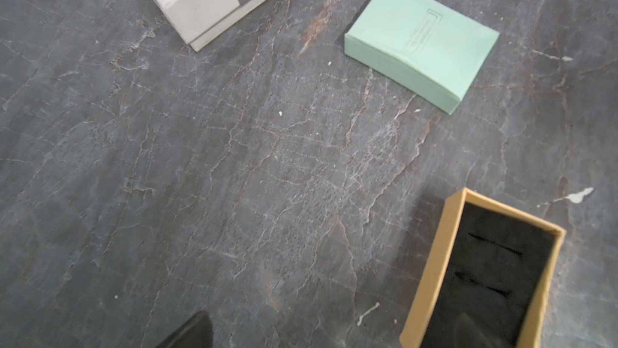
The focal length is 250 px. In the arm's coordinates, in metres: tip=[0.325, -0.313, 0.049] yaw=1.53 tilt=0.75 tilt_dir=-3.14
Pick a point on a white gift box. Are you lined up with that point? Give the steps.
White gift box: pixel (211, 0)
Where the gripper would land if lowered straight down: (338, 299)
Gap right in the image ~ -0.080 m
Gap up in the image ~ 0.166 m
Image right, in the arm's axes = (cos(yaw), sin(yaw)) = (cos(1.53), sin(1.53)) = (0.041, 0.999)
Image up, in the arm's axes = (-sin(yaw), cos(yaw)) = (-0.999, 0.041)
Move = gap right * image right + gap up * image up = -0.080 * (0.041, 0.999) + 0.166 * (-0.999, 0.041) = (-0.169, -0.073) m
Target = tip + move = (0.325, -0.313) + (-0.169, -0.073) = (0.156, -0.386) m
Distance to move = sqrt((-0.169)**2 + (-0.073)**2) = 0.184 m
Lined up (within 0.02 m)? 0.184 >= 0.02, so no
